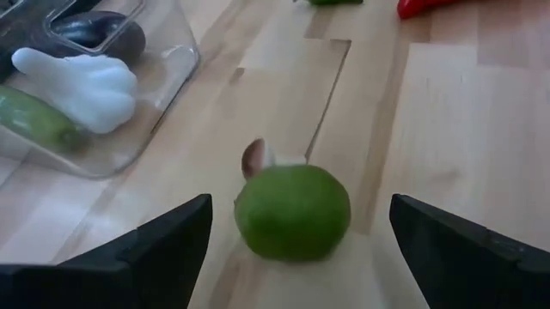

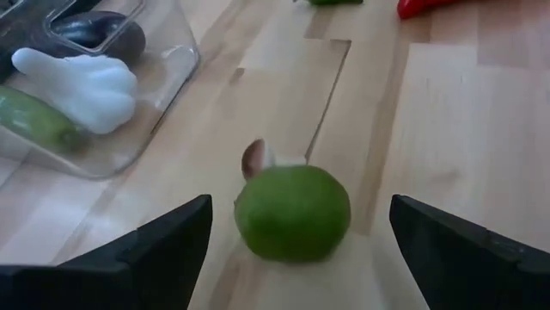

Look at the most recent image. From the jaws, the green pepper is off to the left as seen in the photo.
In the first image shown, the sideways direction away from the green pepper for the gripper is right.
